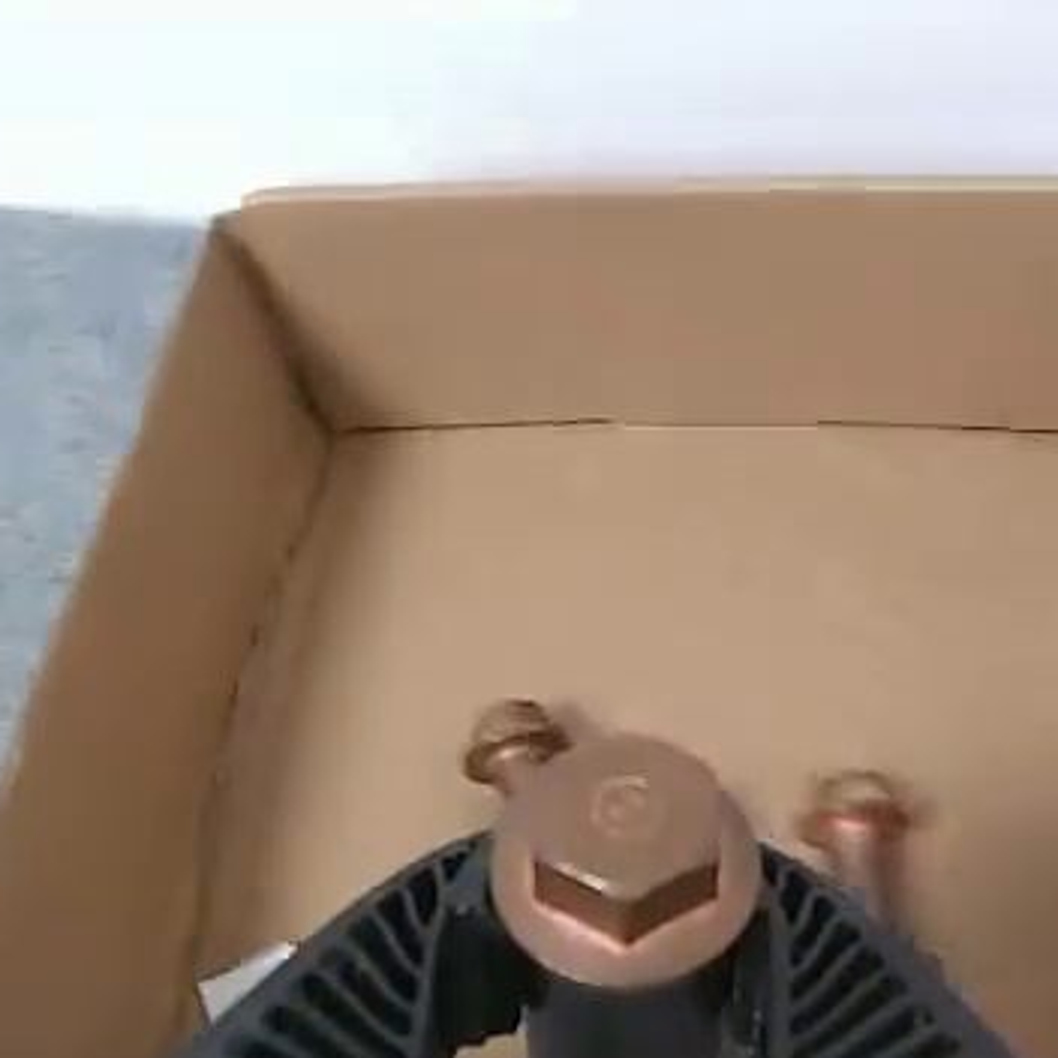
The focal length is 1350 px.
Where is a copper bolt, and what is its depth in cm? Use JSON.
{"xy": [858, 819], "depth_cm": 25.0}
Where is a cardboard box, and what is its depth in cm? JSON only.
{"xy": [798, 482], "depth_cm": 31.5}
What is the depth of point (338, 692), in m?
0.288
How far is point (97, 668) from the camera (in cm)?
22.8
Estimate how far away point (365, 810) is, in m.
0.273
